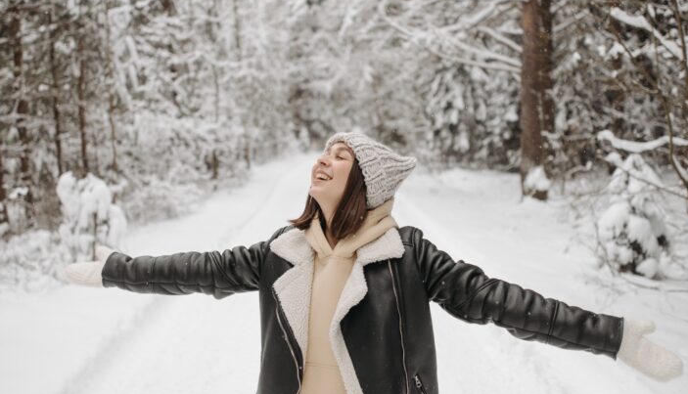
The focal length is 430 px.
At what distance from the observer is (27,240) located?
28.0 feet

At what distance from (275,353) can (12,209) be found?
12.7 metres

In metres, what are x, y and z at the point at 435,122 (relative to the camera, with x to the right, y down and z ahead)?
(4.05, -3.30, 19.31)

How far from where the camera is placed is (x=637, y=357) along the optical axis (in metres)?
1.59

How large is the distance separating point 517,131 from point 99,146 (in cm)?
1530

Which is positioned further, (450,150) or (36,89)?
(450,150)

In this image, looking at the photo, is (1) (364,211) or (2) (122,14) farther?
(2) (122,14)

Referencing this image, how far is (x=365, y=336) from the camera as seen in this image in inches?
67.9

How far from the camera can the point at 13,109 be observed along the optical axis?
9.11m

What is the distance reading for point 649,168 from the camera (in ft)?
19.1

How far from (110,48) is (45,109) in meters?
2.69

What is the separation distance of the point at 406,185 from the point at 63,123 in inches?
511

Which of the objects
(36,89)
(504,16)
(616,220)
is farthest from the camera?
(504,16)

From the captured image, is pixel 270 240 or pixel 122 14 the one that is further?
pixel 122 14

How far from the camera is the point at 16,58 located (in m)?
9.09

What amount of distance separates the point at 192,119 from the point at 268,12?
25506mm

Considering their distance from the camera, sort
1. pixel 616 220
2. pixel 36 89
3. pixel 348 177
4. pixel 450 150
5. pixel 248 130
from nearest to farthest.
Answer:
pixel 348 177 → pixel 616 220 → pixel 36 89 → pixel 450 150 → pixel 248 130

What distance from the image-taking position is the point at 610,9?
3.43 meters

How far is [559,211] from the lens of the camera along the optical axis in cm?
1073

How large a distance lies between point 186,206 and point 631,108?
43.0 ft

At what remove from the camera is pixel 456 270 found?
1.77 metres

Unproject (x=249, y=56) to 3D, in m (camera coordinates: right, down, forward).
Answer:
(-5.78, -8.57, 26.46)

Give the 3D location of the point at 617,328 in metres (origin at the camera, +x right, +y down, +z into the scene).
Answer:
(1.01, 0.48, 1.59)
